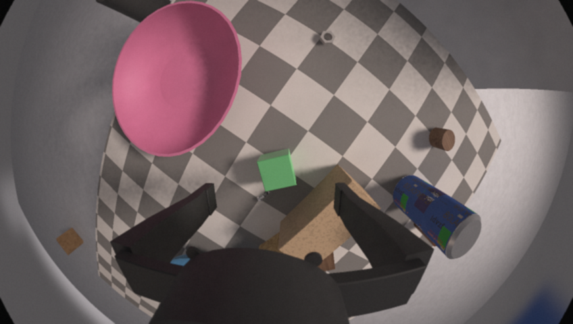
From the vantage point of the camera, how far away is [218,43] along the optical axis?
0.194 m

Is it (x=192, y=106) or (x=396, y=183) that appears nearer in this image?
(x=192, y=106)

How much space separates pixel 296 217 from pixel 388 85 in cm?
20.6

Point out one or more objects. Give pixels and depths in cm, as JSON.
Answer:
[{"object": "box", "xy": [318, 219], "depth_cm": 19.4}, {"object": "block", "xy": [276, 170], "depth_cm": 21.1}, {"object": "bowl", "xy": [176, 77], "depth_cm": 21.5}, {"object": "nut", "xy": [330, 35], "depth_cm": 20.1}, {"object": "bolt", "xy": [263, 196], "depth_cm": 25.1}, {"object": "cylinder", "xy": [442, 138], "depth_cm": 20.3}]

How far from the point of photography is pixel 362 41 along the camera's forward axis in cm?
20.5

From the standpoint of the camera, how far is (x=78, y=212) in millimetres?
1073

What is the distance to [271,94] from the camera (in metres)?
0.225

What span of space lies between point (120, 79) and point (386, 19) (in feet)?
1.203

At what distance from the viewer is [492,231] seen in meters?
1.067

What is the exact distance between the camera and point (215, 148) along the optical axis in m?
0.242

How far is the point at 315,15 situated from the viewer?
7.79 inches

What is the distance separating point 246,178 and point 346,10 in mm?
260

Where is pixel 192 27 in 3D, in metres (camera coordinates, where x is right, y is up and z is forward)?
(-0.116, 0.167, 0.185)

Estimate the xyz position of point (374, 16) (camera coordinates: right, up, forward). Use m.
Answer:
(0.118, 0.194, 0.194)

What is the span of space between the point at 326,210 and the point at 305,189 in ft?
0.213

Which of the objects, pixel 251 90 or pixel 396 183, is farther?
pixel 396 183

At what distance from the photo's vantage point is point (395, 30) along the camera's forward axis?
0.648 ft
